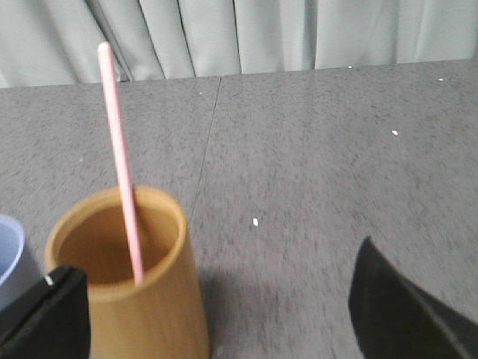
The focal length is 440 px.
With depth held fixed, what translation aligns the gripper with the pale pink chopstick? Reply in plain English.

For a straight-on approach to the pale pink chopstick, shift the end effector 6.5 cm to the left and 4.5 cm up.

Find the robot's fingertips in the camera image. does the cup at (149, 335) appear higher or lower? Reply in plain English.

In the camera image, the cup at (149, 335) appears lower than the robot's fingertips.

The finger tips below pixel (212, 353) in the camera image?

No.

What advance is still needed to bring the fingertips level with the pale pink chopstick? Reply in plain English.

Counting only the direction the gripper points, the pale pink chopstick is ahead of the jaw tips by 17.3 cm.

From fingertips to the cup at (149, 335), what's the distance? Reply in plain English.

Distance from the claw tips to the cup at (149, 335) is estimated at 15.0 cm.

